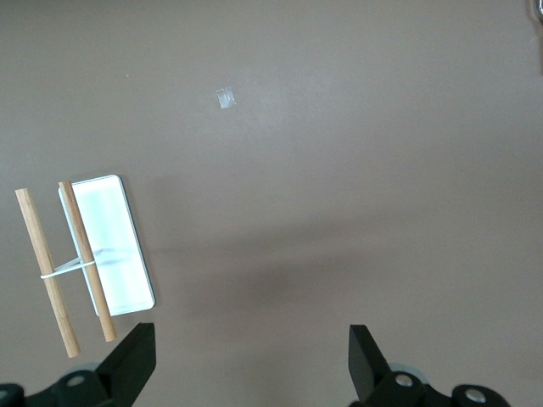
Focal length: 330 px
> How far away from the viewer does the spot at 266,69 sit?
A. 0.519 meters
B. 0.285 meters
A
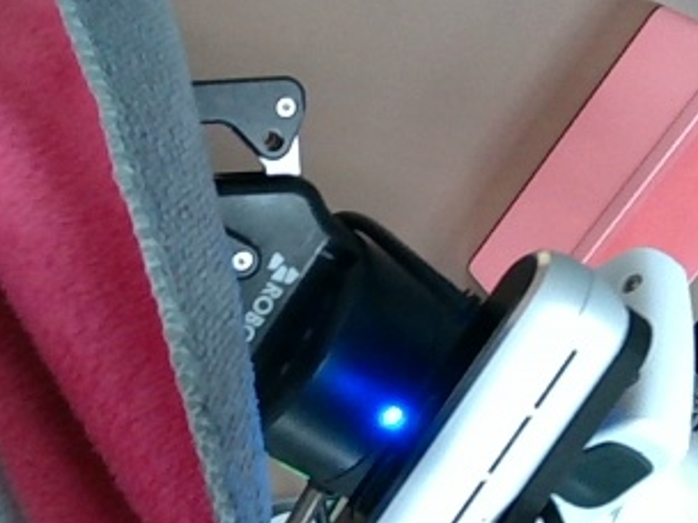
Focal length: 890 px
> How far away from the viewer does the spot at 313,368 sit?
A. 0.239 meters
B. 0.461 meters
A
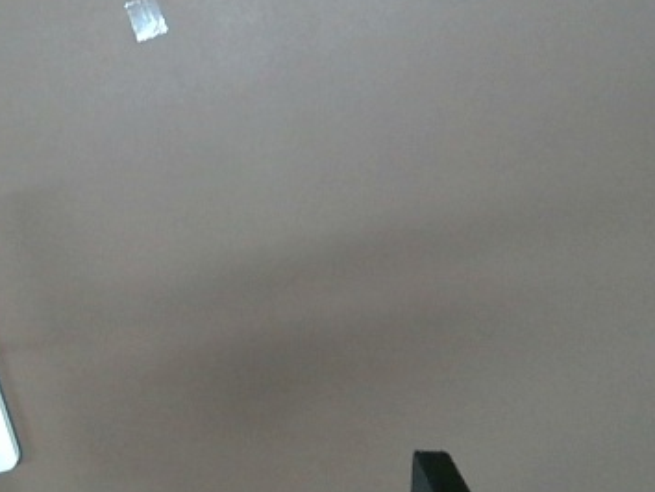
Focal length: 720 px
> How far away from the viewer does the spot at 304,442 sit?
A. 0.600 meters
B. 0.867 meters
A
